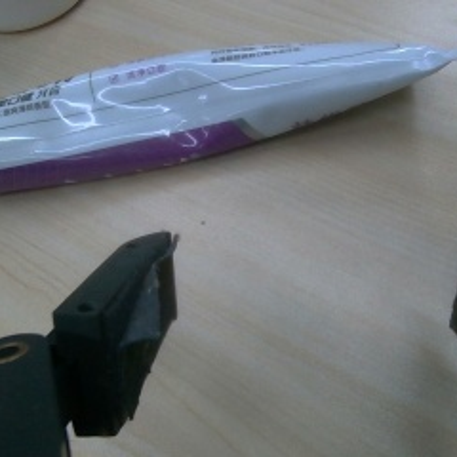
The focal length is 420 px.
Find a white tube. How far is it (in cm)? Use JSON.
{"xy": [160, 109], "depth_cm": 14.5}
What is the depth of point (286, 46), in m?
0.144
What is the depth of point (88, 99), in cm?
14.4
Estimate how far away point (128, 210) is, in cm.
15.4
